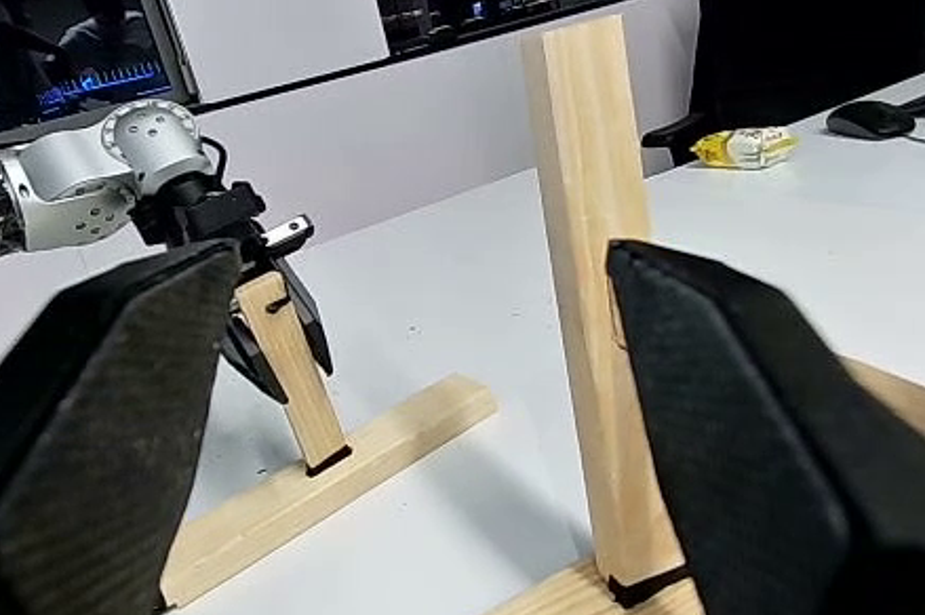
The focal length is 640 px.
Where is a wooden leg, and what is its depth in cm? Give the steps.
Pixel: (262, 300)
Edges: (255, 278), (328, 464)
Size in the image = sqrt((328 - 255)**2 + (464 - 278)**2) = 200 px
True size ~ 11.9 cm
Depth = focal length * true size / size in the image = 640 * 11.9 / 200 = 38.1 cm
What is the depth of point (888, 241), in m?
0.507
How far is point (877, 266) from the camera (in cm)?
47.0
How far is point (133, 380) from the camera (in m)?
0.071
